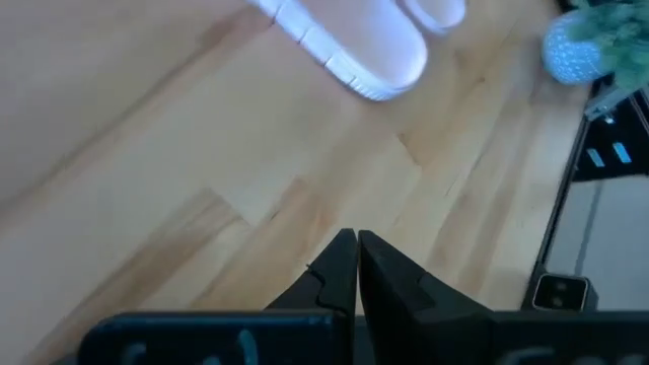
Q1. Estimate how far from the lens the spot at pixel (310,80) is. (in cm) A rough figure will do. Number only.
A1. 24

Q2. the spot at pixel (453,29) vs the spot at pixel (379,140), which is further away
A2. spot at pixel (453,29)

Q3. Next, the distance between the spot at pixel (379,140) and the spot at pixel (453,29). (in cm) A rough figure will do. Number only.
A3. 15

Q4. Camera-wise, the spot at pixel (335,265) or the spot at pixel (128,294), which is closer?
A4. spot at pixel (335,265)

